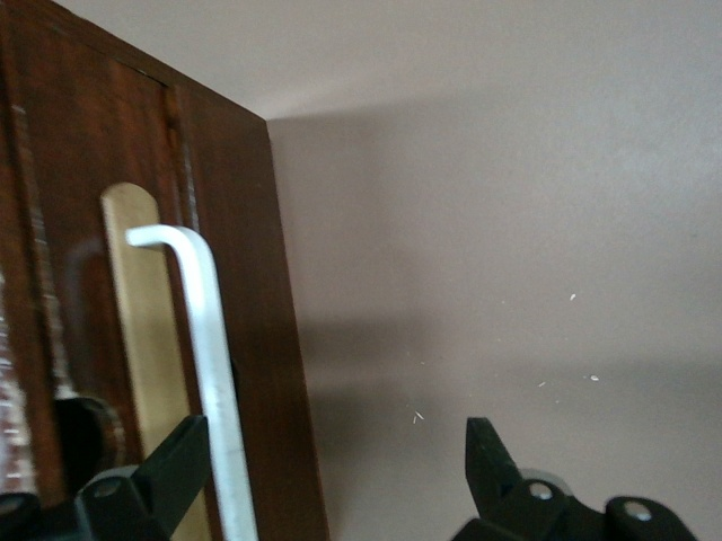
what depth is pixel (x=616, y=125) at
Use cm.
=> 26.5cm
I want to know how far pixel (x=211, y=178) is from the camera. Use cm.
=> 25.5cm
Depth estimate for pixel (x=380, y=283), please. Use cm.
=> 31.7cm
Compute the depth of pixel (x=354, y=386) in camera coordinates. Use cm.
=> 32.8cm
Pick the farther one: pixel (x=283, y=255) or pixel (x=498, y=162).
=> pixel (x=283, y=255)
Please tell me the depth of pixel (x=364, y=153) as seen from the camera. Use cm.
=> 31.3cm
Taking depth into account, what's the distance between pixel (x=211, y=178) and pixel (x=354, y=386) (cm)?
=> 17.8cm
